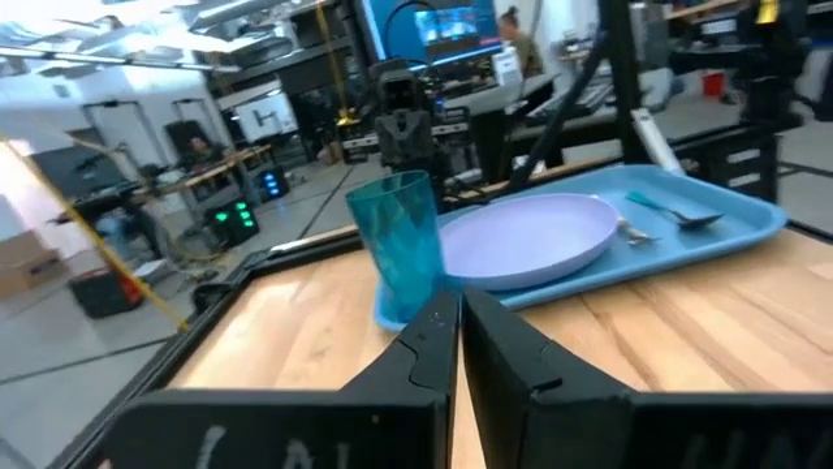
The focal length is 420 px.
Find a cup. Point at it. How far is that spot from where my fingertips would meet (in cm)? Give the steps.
Where the fingertips would meet: pixel (459, 312), depth ~ 11.0 cm
Cup: pixel (392, 203), depth ~ 40.8 cm
Forward = object depth - fingertip depth = 40.8 - 11.0 = 29.8 cm
Right of the fingertips ~ -3.7 cm
Down from the fingertips ~ -5.2 cm
Distance = sqrt(forward**2 + right**2 + down**2) = sqrt(29.8**2 + (-3.7)**2 + (-5.2)**2) = 30.5 cm
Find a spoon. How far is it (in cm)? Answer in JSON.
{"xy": [690, 223], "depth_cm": 48.1}
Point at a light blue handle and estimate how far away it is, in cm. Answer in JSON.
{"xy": [634, 196], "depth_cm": 61.7}
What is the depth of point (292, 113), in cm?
568.7
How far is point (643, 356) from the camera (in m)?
0.33
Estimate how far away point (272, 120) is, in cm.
565.3
